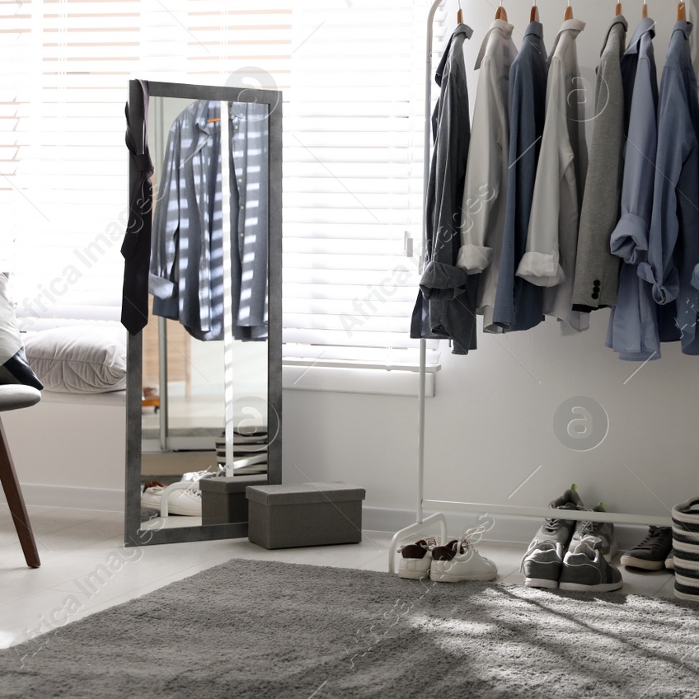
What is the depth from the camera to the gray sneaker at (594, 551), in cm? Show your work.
Opposite edges: (590, 520), (590, 591)
Real size parallel to the image plane ≈ 17.8 cm
Apparent size = 591 - 520 = 71 px
Focal length ≈ 1130 px
Distance = focal length * real size / apparent size = 1130 * 17.8 / 71 = 283.3 cm
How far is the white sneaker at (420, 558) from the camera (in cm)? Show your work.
Opposite edges: (418, 540), (418, 579)
Real size parallel to the image plane ≈ 10.1 cm
Apparent size = 579 - 540 = 39 px
Distance = focal length * real size / apparent size = 1130 * 10.1 / 39 = 292.6 cm
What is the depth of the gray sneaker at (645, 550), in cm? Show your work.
Opposite edges: (621, 556), (667, 556)
Real size parallel to the image plane ≈ 12.3 cm
Apparent size = 667 - 621 = 46 px
Distance = focal length * real size / apparent size = 1130 * 12.3 / 46 = 302.2 cm
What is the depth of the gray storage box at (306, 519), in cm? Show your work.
Opposite edges: (248, 518), (362, 512)
Real size parallel to the image plane ≈ 32.6 cm
Apparent size = sqrt((362 - 248)^2 + (518 - 512)^2) = 114 px
Distance = focal length * real size / apparent size = 1130 * 32.6 / 114 = 323.1 cm
